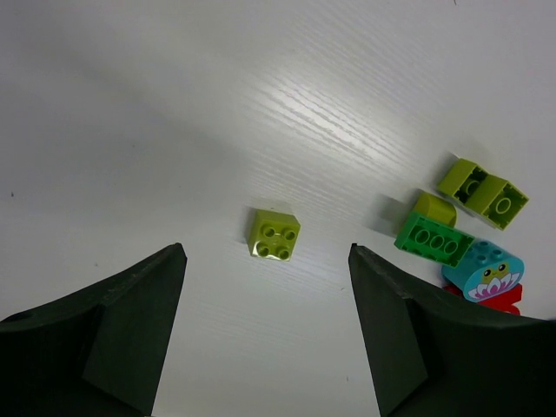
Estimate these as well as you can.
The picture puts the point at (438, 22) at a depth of 236 millimetres.
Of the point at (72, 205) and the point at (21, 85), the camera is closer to the point at (21, 85).
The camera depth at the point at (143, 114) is 218 millimetres.
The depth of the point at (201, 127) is 229 millimetres.
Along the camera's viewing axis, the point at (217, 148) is 237 millimetres out.
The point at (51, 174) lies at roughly 219 millimetres from the camera.
